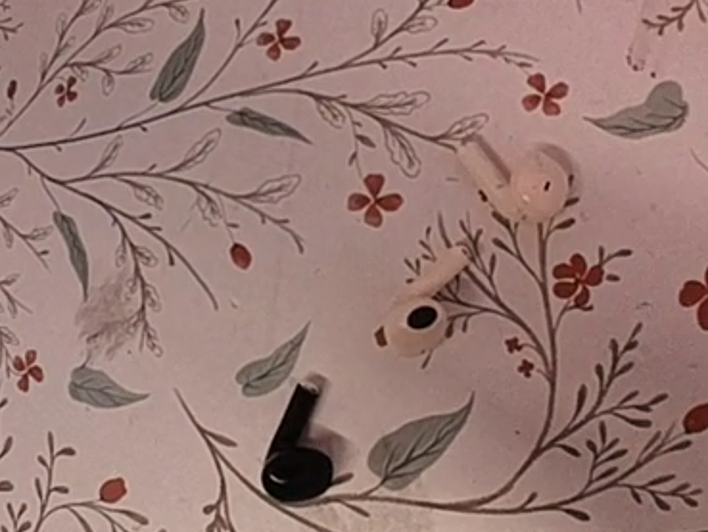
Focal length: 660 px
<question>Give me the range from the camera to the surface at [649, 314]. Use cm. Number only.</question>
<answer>15.1</answer>
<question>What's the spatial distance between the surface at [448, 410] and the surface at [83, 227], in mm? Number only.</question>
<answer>133</answer>
